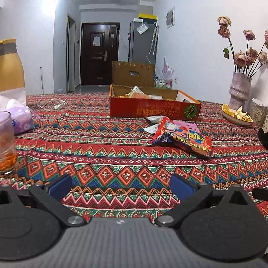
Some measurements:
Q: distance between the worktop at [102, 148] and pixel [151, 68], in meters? I'd say 1.230 meters.
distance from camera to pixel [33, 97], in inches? 27.5 inches or so.
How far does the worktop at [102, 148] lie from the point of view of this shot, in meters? Depth: 0.341 meters.
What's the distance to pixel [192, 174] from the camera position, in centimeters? I'd estimate 28.8 centimeters.
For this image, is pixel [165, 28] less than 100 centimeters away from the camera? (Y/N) N
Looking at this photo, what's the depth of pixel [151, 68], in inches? Pixel [151, 68] sits about 53.4 inches away.
